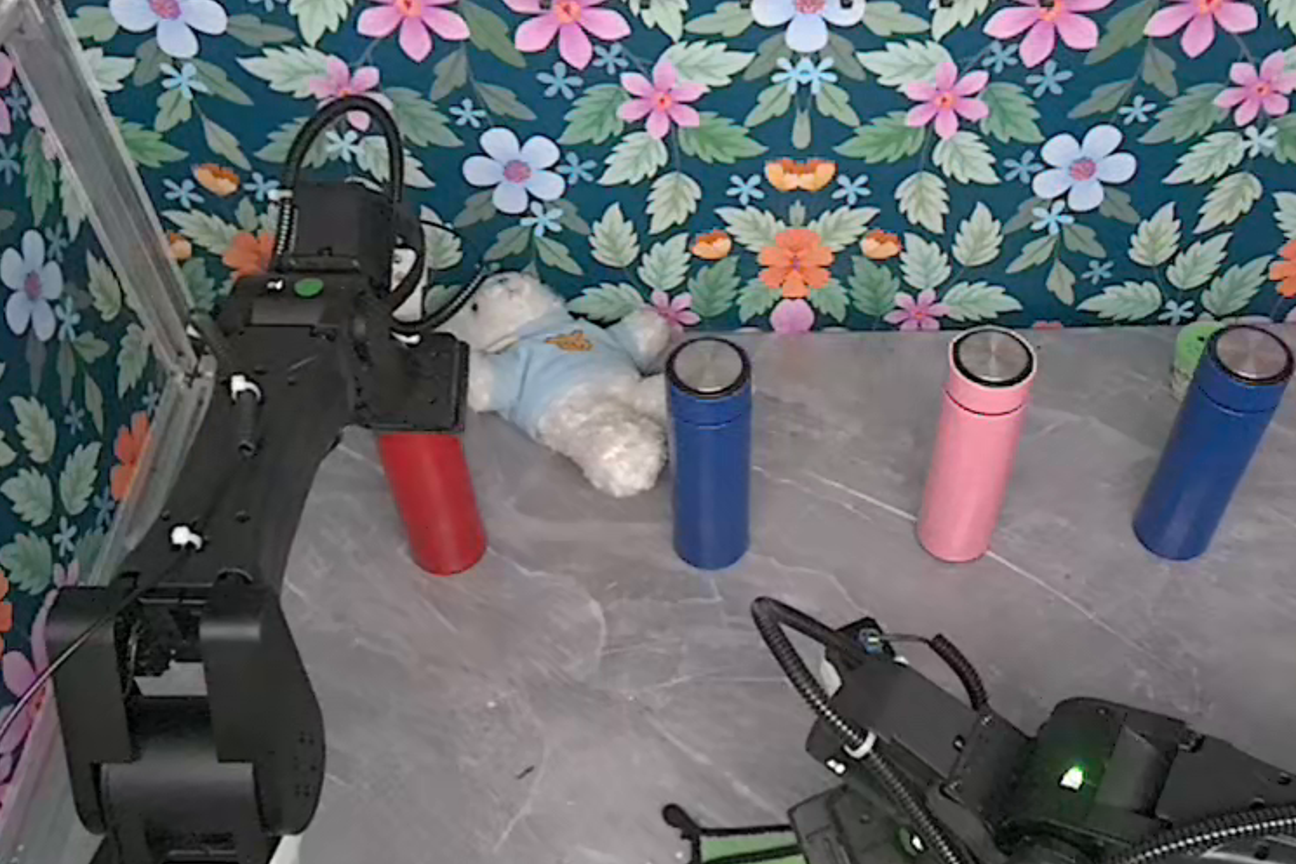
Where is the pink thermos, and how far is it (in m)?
(973, 444), 0.965 m
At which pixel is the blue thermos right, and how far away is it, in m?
(1215, 438), 0.967 m
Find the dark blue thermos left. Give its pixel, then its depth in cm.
(710, 409), 91.8 cm
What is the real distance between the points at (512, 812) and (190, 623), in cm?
42.6
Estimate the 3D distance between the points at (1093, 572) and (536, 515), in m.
0.474
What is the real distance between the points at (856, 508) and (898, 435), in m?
0.092
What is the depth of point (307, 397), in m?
0.643
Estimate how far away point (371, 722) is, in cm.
97.9
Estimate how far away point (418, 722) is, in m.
0.984
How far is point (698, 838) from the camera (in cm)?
90.8
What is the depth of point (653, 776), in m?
0.949
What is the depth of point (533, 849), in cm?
91.7
